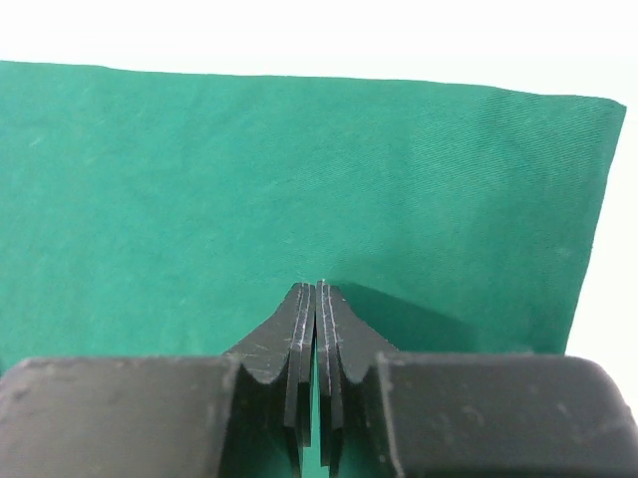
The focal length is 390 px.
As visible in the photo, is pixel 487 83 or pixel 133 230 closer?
pixel 487 83

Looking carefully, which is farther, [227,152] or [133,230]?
[133,230]

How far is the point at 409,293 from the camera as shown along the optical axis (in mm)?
138

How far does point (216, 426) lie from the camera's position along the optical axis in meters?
0.035

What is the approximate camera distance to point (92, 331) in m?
0.218

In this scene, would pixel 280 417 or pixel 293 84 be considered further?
pixel 293 84

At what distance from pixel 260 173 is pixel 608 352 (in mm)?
137

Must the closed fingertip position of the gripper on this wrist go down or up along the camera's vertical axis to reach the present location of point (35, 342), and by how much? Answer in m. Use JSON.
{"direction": "down", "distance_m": 0.047}

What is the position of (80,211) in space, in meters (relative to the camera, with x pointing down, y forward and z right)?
(-0.015, 0.230, -0.140)

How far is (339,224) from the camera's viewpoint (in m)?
0.151

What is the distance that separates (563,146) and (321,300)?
8.8 cm

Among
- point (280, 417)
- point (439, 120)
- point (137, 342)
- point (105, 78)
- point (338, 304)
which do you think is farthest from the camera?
point (105, 78)

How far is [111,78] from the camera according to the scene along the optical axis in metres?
0.224

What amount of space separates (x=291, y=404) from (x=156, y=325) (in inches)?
5.64

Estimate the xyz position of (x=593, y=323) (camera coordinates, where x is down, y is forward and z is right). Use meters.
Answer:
(0.025, 0.114, 0.081)

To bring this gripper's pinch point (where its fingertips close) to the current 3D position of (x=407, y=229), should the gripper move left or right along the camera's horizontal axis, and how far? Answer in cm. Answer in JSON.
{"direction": "right", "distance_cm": 3.5}

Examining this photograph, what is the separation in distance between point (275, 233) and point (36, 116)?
0.211m

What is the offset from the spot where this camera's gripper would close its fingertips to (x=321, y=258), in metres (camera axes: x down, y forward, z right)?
(-0.011, 0.005, 0.005)

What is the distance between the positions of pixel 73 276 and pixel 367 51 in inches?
8.06

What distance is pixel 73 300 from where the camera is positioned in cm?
22.8

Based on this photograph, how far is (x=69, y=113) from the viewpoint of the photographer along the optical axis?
0.241 meters

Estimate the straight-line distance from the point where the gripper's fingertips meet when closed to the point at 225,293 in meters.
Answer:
0.046

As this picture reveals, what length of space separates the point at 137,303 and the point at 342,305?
0.134 metres

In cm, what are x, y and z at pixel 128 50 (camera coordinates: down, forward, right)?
(-10.8, 22.3, -10.8)

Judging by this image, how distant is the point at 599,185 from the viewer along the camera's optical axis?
0.378ft

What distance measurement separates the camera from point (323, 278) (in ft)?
0.502

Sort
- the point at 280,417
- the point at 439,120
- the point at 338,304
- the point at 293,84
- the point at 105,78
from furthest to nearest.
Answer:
1. the point at 105,78
2. the point at 293,84
3. the point at 439,120
4. the point at 338,304
5. the point at 280,417
